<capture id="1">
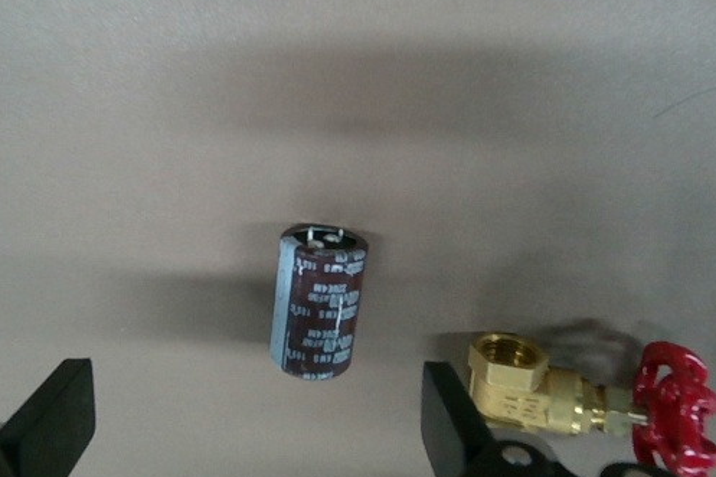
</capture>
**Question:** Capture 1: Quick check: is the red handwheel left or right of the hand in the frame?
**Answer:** right

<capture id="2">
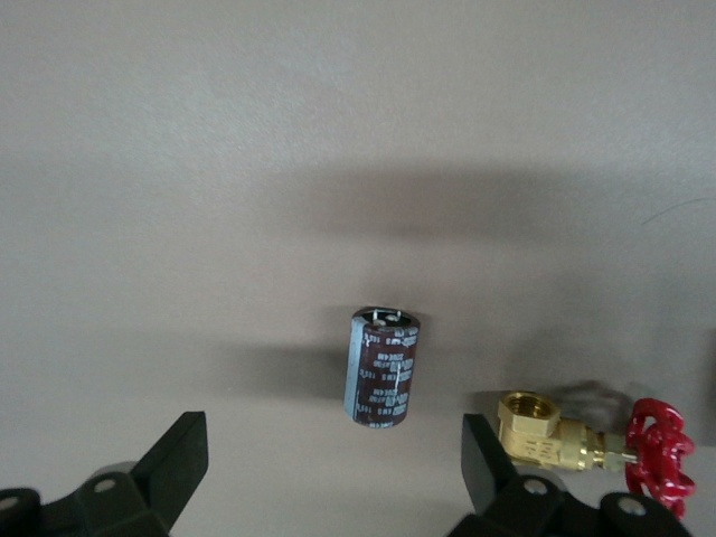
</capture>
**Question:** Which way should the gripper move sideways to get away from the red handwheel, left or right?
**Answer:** left

